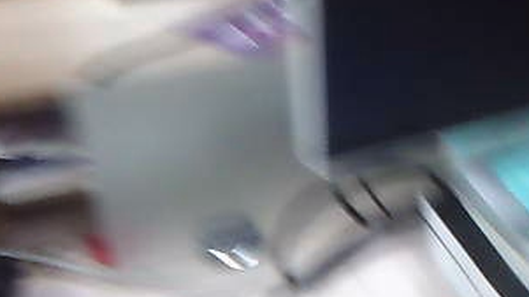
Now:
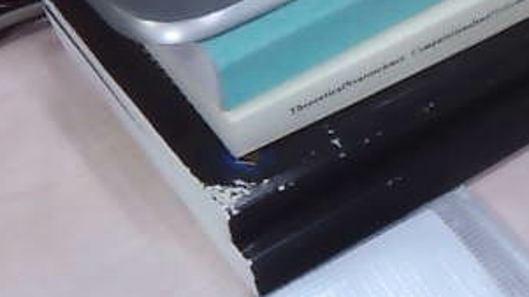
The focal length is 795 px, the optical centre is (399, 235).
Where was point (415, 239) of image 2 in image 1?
out of view
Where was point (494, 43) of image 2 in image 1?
out of view
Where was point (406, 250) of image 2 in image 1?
out of view
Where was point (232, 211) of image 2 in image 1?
out of view
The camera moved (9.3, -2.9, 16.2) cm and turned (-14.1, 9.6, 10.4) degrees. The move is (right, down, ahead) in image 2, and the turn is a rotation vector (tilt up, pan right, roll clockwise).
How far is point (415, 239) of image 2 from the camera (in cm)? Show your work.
In image 1: out of view, so can't triangulate
Estimated depth ≈ 36.1 cm
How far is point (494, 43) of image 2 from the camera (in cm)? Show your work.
In image 1: out of view, so can't triangulate
Estimated depth ≈ 37.1 cm
